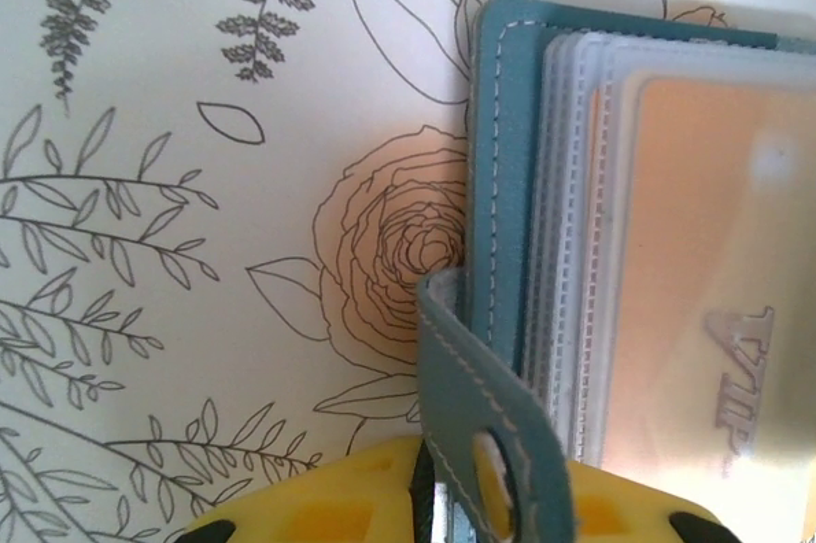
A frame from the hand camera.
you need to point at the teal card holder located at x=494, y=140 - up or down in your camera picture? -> As shown by the wrist cam, the gripper reaches the teal card holder located at x=494, y=140 in aim by moving up.
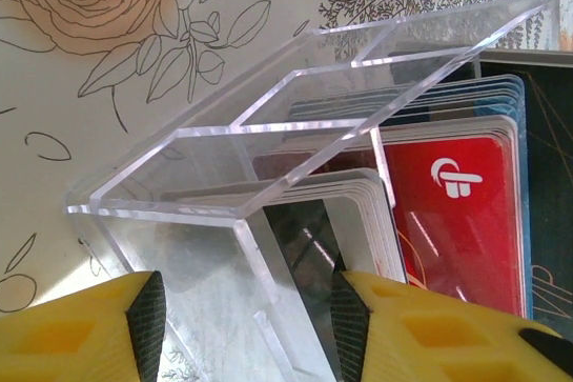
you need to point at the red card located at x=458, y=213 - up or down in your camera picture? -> As shown by the wrist cam, the gripper reaches the red card located at x=458, y=213 in aim by moving up.
